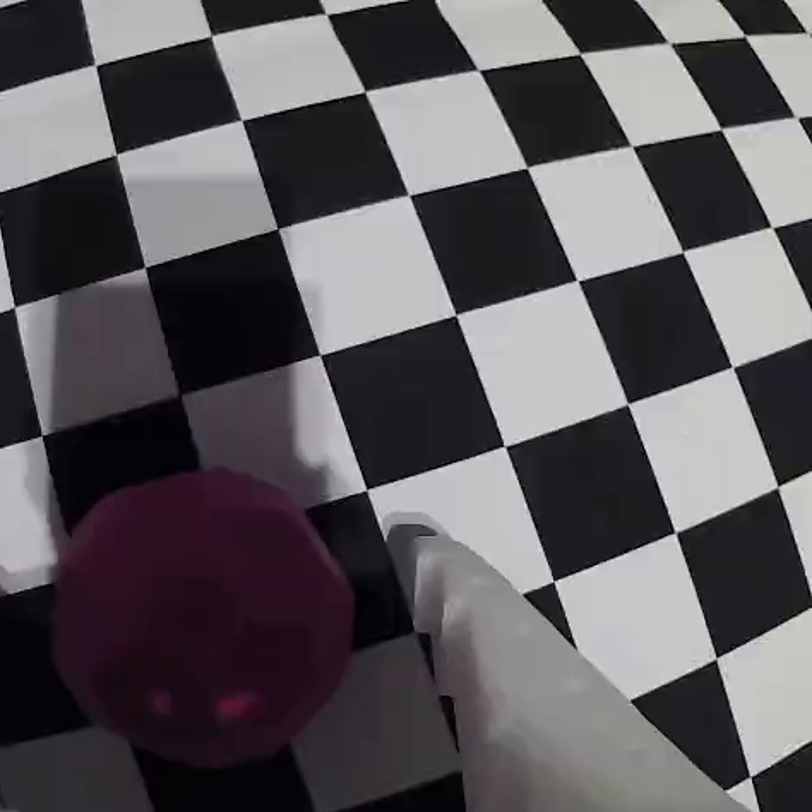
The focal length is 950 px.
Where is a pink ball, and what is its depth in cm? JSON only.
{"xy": [204, 617], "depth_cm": 9.0}
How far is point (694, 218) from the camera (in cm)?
14.2
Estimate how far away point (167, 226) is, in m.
0.136
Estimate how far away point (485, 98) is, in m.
0.147
